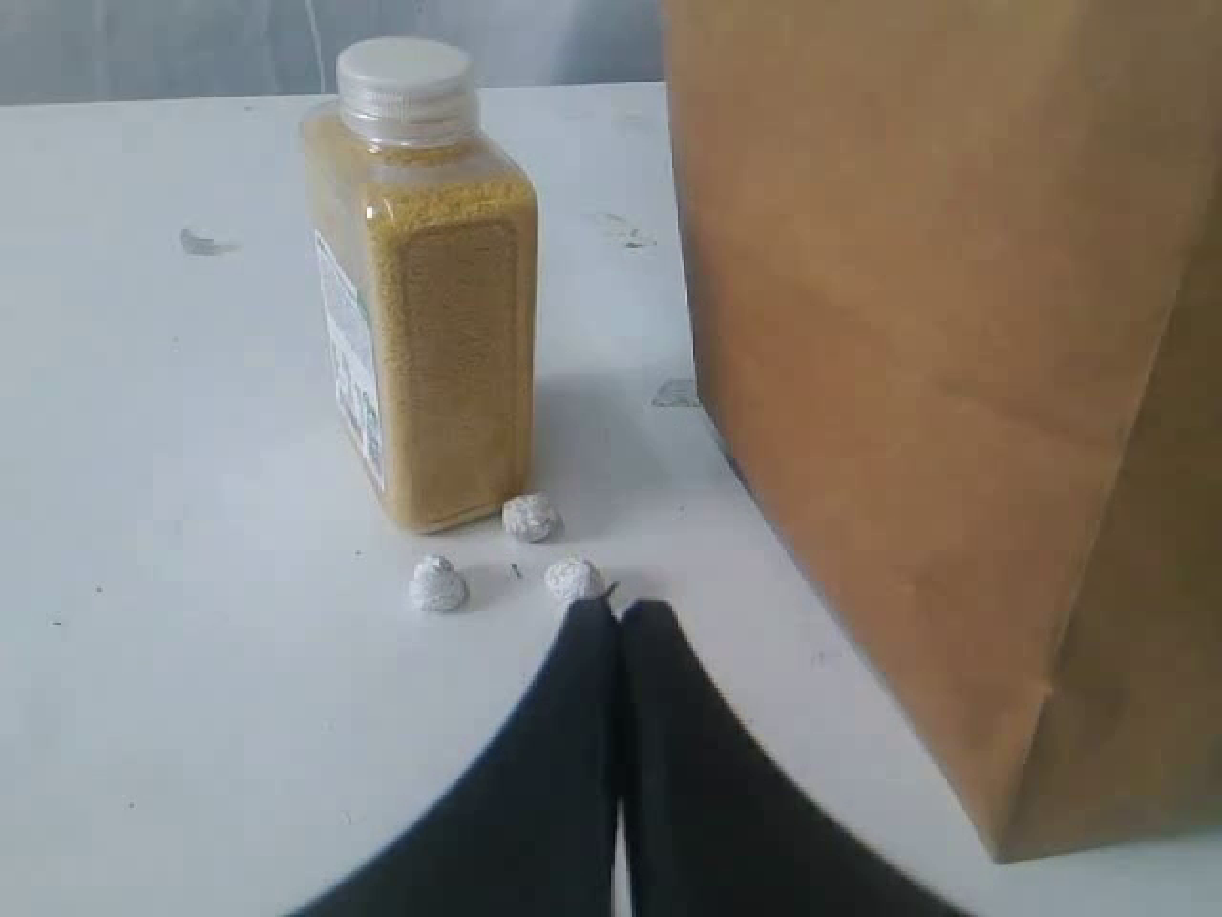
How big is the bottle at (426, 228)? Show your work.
True span ≈ 15.9 cm
Edges: (402, 39), (463, 520)
Apparent span = √((463 - 402)² + (520 - 39)²) = 485 px
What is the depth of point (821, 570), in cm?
29.6
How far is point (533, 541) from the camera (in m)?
0.334
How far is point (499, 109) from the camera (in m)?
0.667
